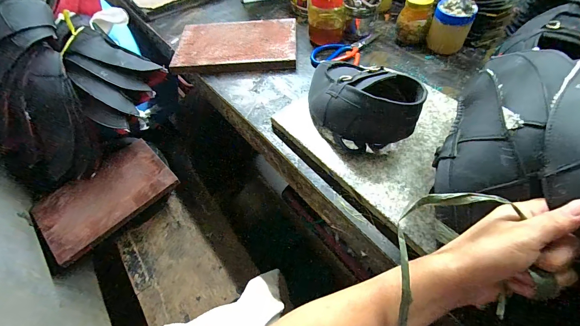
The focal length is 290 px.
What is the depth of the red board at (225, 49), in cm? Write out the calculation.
Endpoints: (174, 50), (296, 43)
Actual size: about 28.5 cm
Apparent size = sqrt((296 - 174)^2 + (50 - 43)^2) = 122 px
Distance = focal length * actual size / apparent size = 290 * 28.5 / 122 = 67.7 cm
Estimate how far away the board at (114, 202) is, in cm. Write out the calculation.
Endpoints: (44, 241), (160, 158)
Actual size: about 33.3 cm
Apparent size = sqrt((160 - 44)^2 + (241 - 158)^2) = 143 px
Distance = focal length * actual size / apparent size = 290 * 33.3 / 143 = 67.5 cm
